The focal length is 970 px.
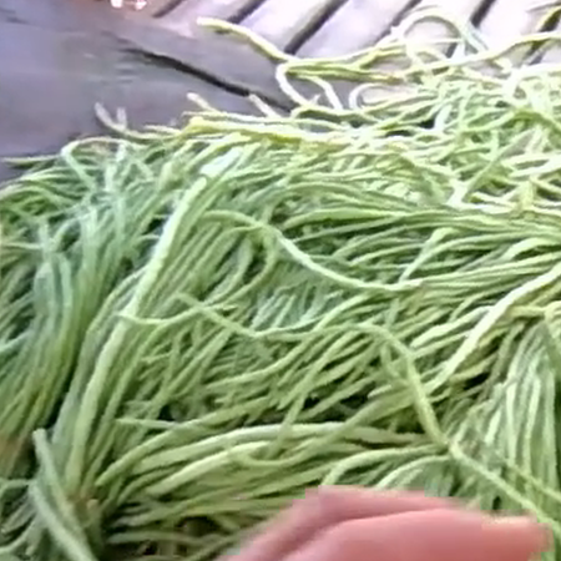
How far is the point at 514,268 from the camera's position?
2.969ft

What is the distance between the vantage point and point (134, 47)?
150.5cm

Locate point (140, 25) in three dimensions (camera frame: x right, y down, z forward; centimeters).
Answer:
(-22.7, -41.3, 153.8)

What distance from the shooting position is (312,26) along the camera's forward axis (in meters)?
1.621

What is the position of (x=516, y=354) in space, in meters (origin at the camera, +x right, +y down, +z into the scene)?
(0.207, 0.064, 0.864)

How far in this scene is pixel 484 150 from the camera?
4.201 ft

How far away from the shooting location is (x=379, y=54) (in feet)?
4.995

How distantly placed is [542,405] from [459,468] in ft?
0.382

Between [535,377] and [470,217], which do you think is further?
[470,217]

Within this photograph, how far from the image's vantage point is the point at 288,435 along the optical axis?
2.475 ft

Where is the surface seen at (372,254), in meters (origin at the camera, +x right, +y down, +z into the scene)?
(0.087, -0.025, 0.923)

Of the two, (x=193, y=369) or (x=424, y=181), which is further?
(x=424, y=181)

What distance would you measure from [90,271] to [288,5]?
88.4cm

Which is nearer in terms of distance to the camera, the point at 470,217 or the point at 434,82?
the point at 470,217

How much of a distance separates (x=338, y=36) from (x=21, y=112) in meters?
0.563

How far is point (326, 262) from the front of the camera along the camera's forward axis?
34.95 inches

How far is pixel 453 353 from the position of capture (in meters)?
0.827

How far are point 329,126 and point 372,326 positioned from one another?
579 mm

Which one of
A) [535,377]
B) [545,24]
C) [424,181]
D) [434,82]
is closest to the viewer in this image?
[535,377]

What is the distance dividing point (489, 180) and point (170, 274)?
516mm

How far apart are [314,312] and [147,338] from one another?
14.9 cm

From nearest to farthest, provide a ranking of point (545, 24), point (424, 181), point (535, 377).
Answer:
point (535, 377), point (424, 181), point (545, 24)

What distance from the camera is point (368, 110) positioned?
1.378 metres
